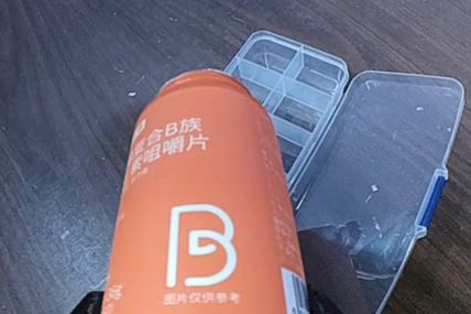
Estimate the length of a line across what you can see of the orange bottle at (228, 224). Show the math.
Physical size ~ 4.5 cm
Edge pixels: (117, 224), (294, 224)
Size in the image = 294 - 117 = 177 px
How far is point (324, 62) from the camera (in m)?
0.207
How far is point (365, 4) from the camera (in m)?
0.242
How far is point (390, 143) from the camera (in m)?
0.187
